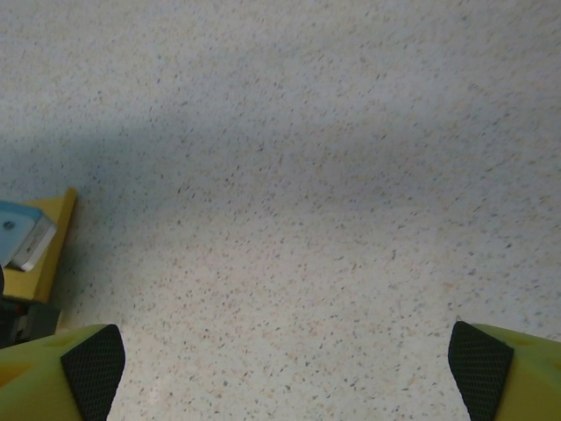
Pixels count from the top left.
Along the camera's viewing axis, the spot at pixel x=401, y=152 is 0.301 m out.
Along the camera's viewing axis, the spot at pixel x=228, y=44 is 0.369 m out.
Along the camera's viewing axis, the spot at pixel x=138, y=76 is 0.379 m out.
Along the camera's viewing axis, the spot at pixel x=417, y=93 is 0.314 m out.
Along the camera's viewing axis, the spot at pixel x=179, y=52 is 0.379 m out.
Along the camera's viewing axis, the spot at pixel x=177, y=214 is 0.322 m out.
From the viewpoint of this photo, the spot at pixel x=66, y=250 is 0.332 m away.
